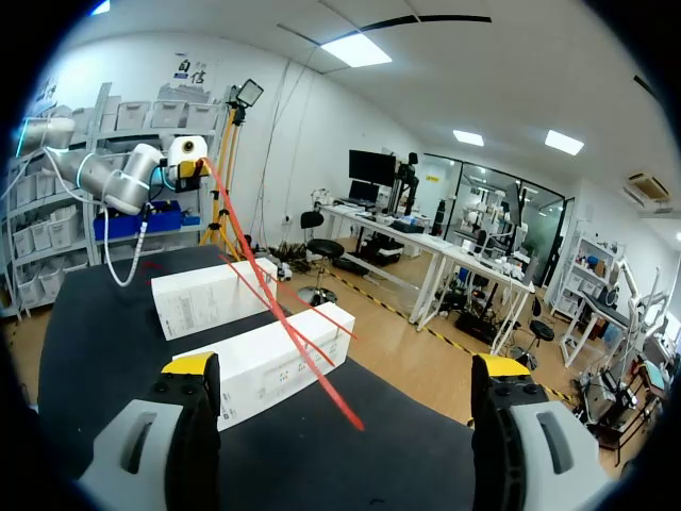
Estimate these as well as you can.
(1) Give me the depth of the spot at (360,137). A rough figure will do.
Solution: Approximately 346 cm.
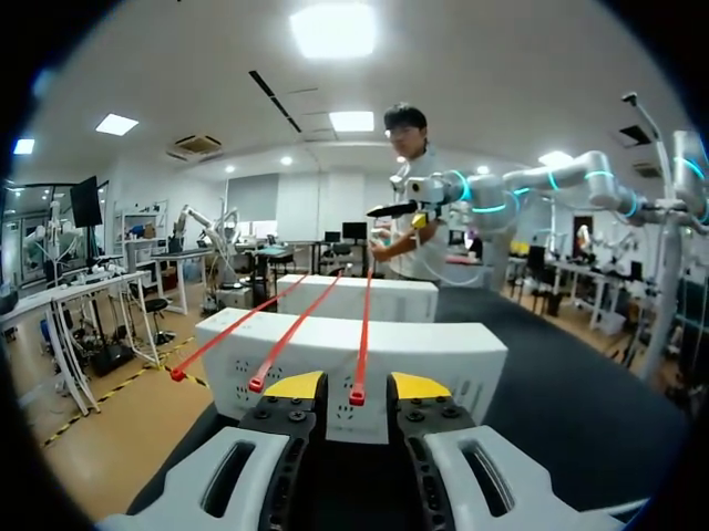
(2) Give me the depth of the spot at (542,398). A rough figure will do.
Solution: Approximately 21 cm.
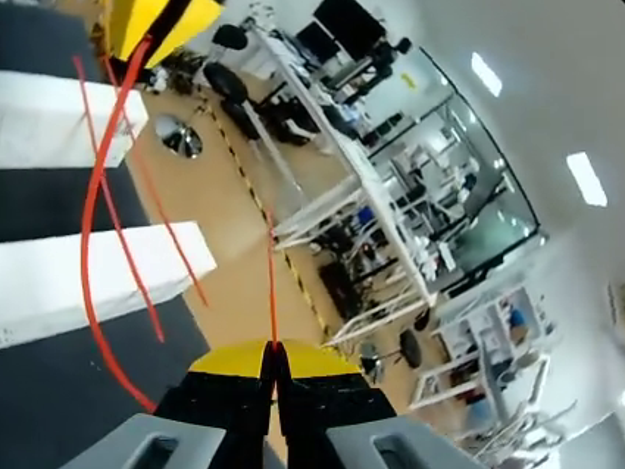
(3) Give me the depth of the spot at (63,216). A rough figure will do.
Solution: Approximately 30 cm.
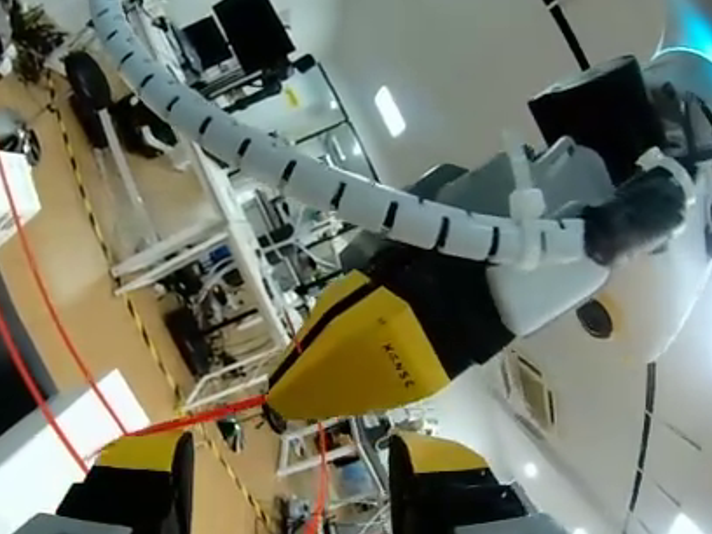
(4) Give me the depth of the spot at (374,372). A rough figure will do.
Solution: Approximately 9 cm.
